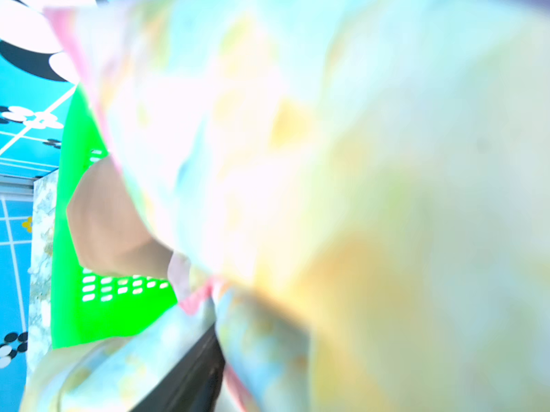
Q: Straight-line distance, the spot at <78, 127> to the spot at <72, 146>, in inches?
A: 0.7 in
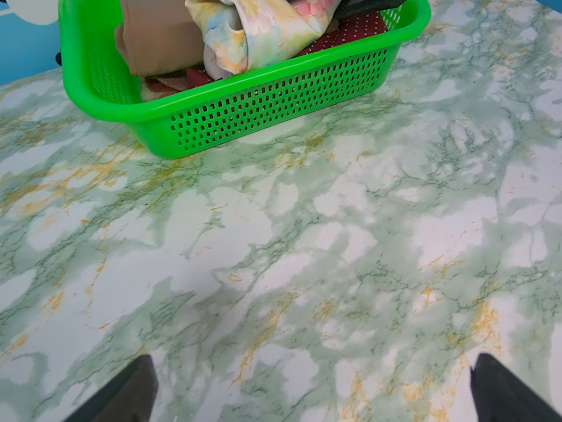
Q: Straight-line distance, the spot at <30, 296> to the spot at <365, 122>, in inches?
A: 14.4 in
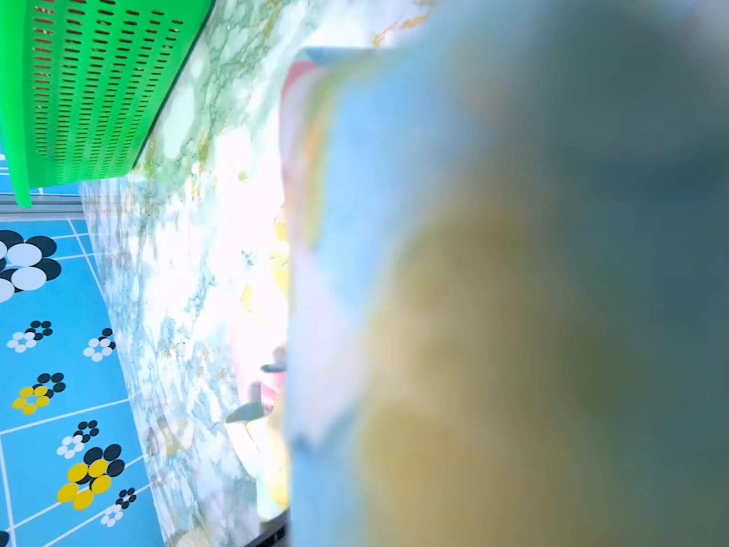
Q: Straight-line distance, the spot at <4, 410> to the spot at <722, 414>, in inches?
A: 35.1 in
